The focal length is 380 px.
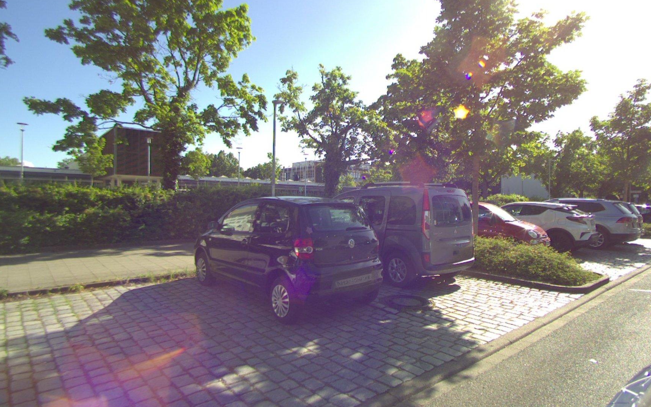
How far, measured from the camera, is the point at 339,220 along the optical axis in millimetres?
5122

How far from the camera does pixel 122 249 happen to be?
9.71 meters

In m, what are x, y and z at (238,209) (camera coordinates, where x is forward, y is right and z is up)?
(5.85, -1.34, -0.10)

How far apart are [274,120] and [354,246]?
914 cm

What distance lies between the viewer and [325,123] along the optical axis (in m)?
17.7

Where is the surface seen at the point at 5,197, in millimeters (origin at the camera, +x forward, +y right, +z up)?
(9421, -7891, 147)

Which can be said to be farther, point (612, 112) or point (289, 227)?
point (612, 112)

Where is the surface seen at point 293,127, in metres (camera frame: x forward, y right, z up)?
(18.14, -1.54, 3.54)

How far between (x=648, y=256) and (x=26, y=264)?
15.3 metres

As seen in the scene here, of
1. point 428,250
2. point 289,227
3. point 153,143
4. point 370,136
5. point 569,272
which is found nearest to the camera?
point 289,227

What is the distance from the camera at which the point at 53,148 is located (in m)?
12.2

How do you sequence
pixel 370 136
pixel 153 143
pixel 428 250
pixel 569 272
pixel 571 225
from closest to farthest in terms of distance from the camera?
1. pixel 428 250
2. pixel 569 272
3. pixel 571 225
4. pixel 153 143
5. pixel 370 136

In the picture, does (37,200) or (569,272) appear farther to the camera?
(37,200)

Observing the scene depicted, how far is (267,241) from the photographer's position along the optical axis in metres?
5.03

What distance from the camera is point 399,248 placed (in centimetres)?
663

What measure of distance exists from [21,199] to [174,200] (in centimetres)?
359

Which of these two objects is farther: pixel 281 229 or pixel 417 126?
pixel 417 126

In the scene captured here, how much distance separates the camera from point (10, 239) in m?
8.76

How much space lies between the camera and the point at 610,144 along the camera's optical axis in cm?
1793

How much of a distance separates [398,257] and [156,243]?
7.33 metres

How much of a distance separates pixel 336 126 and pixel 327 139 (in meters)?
3.17

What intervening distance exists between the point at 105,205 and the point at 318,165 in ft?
29.3

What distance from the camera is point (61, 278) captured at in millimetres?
6455
